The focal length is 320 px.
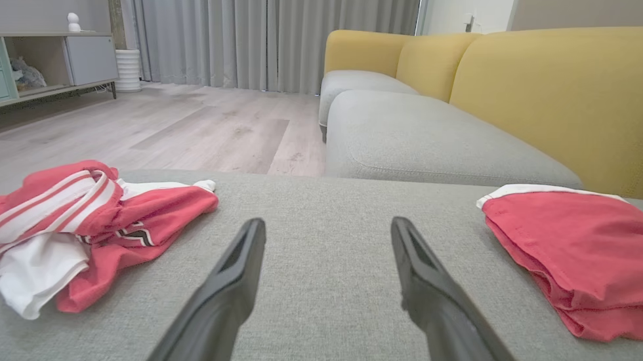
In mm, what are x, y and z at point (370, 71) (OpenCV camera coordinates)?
(423, -942, 2821)

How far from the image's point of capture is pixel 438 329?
0.07 m

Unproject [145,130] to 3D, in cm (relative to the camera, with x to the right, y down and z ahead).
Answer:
(-105.2, -30.1, 194.2)

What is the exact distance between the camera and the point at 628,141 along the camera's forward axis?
0.66 m

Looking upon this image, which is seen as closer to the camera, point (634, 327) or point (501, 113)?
point (634, 327)

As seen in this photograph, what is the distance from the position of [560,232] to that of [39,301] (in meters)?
0.41

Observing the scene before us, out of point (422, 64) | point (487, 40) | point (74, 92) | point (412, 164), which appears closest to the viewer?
point (412, 164)

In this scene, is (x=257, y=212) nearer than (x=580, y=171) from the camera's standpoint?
Yes

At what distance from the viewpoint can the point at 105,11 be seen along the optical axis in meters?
2.97

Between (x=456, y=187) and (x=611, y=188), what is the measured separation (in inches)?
18.70

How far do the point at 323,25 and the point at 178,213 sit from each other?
11.780ft

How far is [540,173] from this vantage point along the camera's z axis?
2.317ft

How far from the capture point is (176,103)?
106.39 inches

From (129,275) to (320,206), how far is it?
0.672 feet

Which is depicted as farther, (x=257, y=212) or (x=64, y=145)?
(x=64, y=145)

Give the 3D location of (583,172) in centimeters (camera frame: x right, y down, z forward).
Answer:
(64.4, -2.0, 76.3)

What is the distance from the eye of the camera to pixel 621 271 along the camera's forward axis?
0.764ft

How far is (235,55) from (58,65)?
69.25 inches

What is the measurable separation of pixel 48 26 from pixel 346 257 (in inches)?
123.65

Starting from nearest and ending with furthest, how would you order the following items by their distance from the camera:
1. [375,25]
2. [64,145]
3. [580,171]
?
1. [580,171]
2. [64,145]
3. [375,25]

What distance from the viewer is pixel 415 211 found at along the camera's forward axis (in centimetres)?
38.0

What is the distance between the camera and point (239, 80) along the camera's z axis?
366.3 centimetres

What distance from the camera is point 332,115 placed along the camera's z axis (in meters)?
1.33
